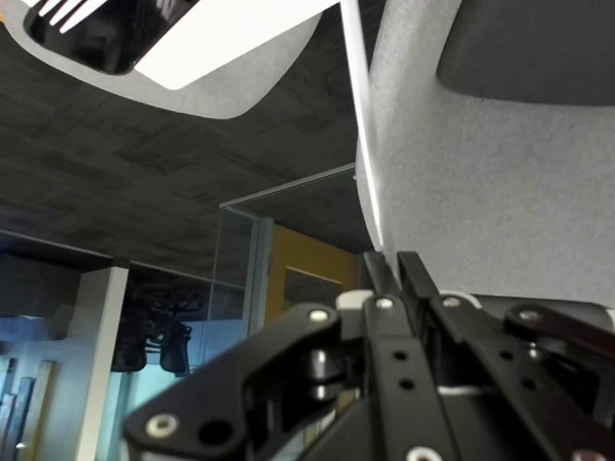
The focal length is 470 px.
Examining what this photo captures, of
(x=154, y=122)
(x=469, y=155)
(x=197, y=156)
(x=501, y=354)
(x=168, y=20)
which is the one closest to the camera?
(x=501, y=354)

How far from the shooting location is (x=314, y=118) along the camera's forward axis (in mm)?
1992

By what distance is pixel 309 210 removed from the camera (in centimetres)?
312.6

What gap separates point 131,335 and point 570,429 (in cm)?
574.0

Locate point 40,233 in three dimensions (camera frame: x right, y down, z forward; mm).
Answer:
(-2171, 24, 3800)

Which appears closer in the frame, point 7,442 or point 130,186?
point 130,186

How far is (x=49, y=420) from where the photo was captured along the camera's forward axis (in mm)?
4869

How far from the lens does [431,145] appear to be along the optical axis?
91.6cm

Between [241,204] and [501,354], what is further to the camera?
[241,204]

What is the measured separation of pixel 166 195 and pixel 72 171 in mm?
544

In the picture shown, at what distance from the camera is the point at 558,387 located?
0.089 metres

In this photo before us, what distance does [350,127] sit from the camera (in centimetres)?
206.3

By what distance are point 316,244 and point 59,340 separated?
3205 millimetres

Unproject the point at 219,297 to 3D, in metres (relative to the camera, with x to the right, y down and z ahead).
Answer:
(-0.664, 0.505, 3.533)

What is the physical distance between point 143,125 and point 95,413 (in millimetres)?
3742

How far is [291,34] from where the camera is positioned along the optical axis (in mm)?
823

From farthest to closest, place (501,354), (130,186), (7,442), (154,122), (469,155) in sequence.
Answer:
1. (7,442)
2. (130,186)
3. (154,122)
4. (469,155)
5. (501,354)

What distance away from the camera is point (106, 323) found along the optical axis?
4.816 meters

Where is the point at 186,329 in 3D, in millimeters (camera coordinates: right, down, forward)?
(-1513, 1242, 5871)

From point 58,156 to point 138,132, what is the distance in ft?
1.844

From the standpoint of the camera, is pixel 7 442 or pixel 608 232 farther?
pixel 7 442

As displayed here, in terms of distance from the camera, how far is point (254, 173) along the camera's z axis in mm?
2551

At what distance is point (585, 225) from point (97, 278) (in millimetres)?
4892
